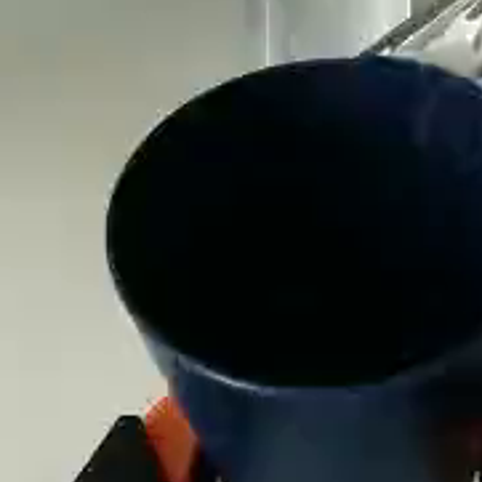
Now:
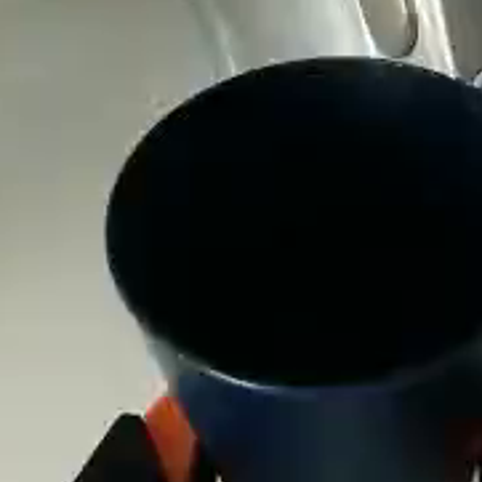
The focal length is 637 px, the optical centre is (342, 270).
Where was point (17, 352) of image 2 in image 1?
out of view
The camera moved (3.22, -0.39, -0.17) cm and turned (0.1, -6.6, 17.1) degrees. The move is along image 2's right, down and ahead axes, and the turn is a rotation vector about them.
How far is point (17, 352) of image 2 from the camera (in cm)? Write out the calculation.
Match in image 1: out of view, so can't triangulate
Depth ≈ 46.4 cm
